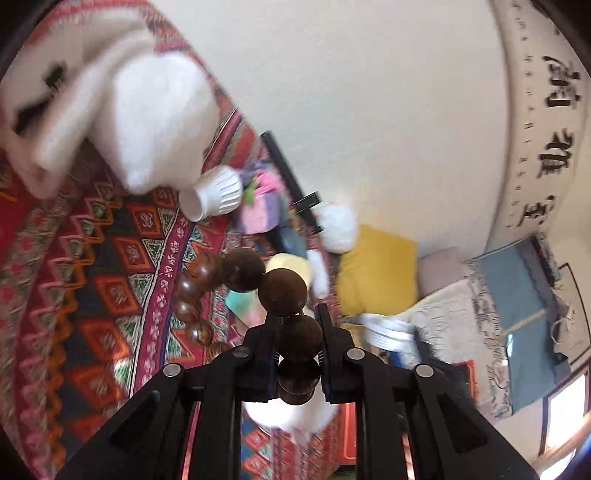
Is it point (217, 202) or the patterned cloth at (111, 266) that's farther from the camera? Point (217, 202) is the more distant one.
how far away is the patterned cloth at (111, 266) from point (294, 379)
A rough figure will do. It's about 0.16 m.
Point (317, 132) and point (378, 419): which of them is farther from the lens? That would be point (317, 132).
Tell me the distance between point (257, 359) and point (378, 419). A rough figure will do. Somewhere around 0.05 m.
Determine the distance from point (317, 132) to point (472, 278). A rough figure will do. The distance is about 1.01 m.
